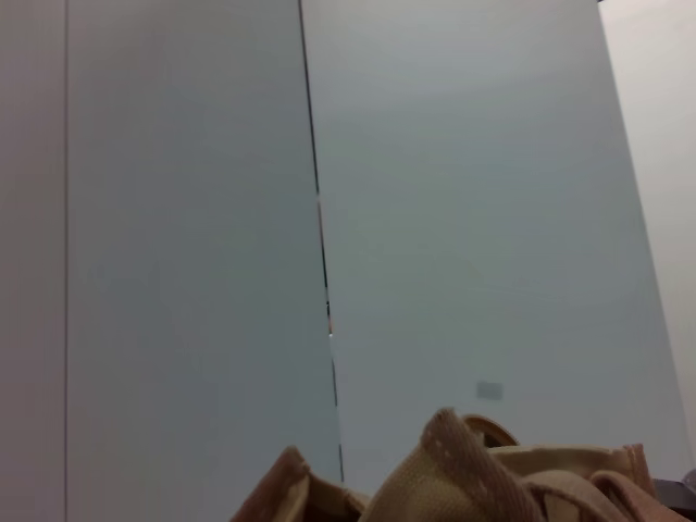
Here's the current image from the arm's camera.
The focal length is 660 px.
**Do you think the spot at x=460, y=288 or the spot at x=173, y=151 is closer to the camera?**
The spot at x=173, y=151

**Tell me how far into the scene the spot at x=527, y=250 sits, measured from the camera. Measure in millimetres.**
~851 millimetres

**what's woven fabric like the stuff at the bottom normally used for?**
making bags, clothes or covers

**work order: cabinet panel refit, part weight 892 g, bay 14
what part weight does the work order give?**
the work order gives a part weight of 892 g.

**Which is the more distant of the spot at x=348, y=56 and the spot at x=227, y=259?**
The spot at x=348, y=56

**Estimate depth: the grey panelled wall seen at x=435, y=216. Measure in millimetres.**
~918 millimetres

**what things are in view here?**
pale grey panels, tan fabric, a round brownish edge

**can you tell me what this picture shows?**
it looks up at tall, smooth pale grey panels with a narrow dark gap between two of them, and some bunched tan fabric along the bottom edge.

